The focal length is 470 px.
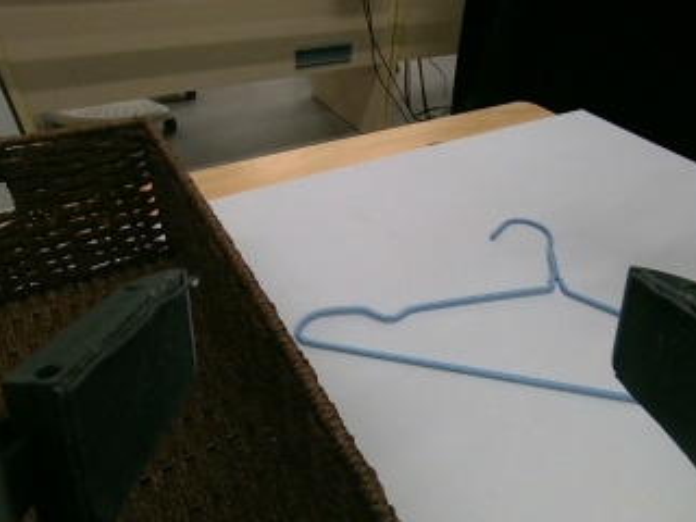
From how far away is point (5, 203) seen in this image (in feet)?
4.195

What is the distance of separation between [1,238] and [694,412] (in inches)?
14.85

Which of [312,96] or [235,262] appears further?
[312,96]

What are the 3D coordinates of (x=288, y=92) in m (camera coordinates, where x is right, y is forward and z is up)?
(-0.274, 2.161, 0.775)

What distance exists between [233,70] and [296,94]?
0.784 m

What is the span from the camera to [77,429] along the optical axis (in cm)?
6.0

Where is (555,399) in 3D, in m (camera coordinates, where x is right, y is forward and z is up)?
(0.135, 0.303, -0.090)

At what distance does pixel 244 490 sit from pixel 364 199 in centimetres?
29.8

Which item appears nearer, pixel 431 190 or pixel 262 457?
pixel 262 457

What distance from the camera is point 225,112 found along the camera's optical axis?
196.1cm

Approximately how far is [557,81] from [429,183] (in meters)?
1.055

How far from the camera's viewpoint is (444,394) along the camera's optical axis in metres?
0.301

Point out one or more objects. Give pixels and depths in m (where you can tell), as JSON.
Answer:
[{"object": "basket wall", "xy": [253, 294], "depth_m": 0.195}, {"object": "hanger", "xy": [553, 286]}]

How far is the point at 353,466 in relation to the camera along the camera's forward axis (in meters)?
0.142

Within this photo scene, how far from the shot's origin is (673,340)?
77 mm

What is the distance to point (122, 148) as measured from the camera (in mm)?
325

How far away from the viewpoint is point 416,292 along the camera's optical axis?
37.3 cm

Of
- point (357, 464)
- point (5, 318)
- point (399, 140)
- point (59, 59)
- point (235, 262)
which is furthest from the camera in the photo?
point (59, 59)
